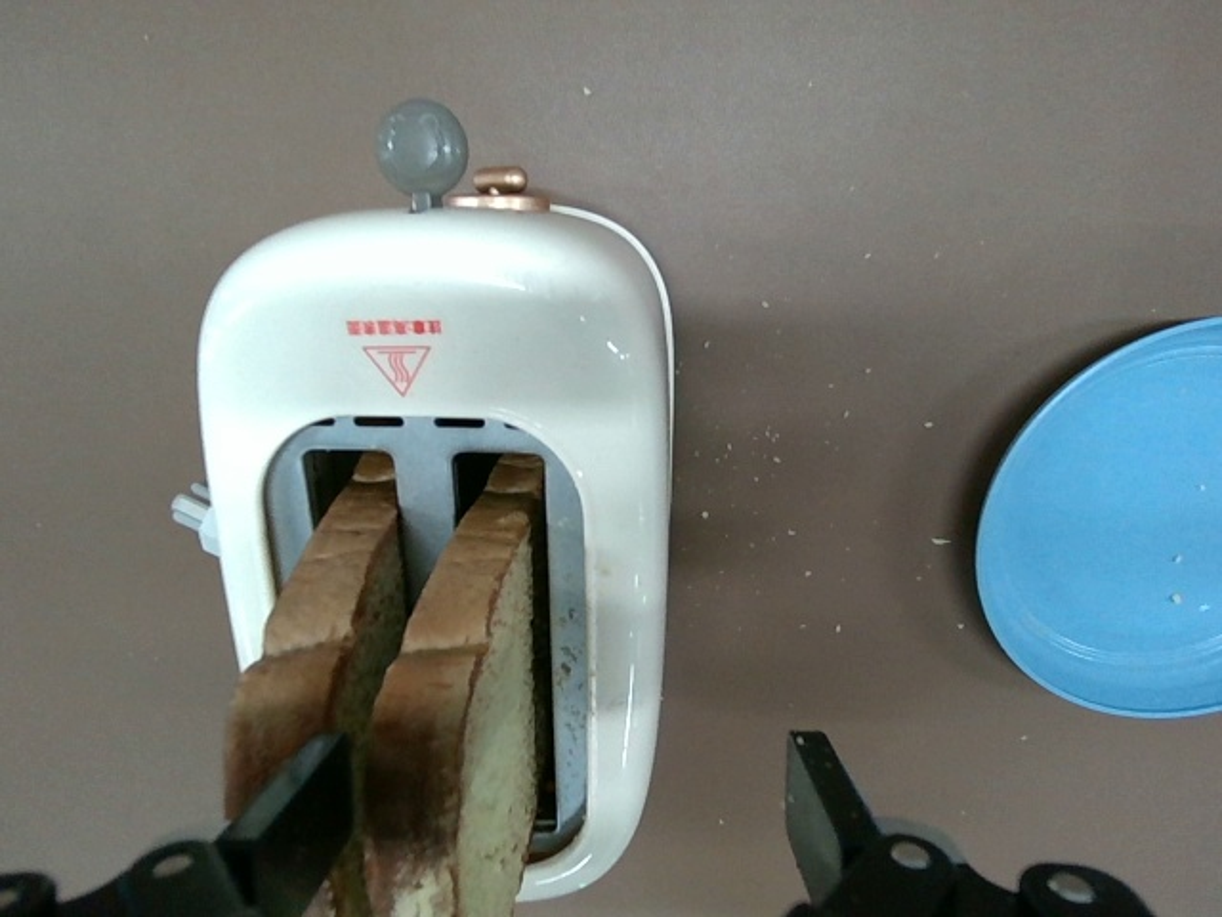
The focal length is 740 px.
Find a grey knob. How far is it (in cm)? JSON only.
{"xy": [422, 138], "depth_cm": 18.6}
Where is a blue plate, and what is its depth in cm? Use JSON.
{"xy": [1100, 524], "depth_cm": 35.4}
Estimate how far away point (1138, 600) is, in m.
0.366
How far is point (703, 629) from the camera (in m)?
0.390
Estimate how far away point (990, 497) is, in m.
0.332
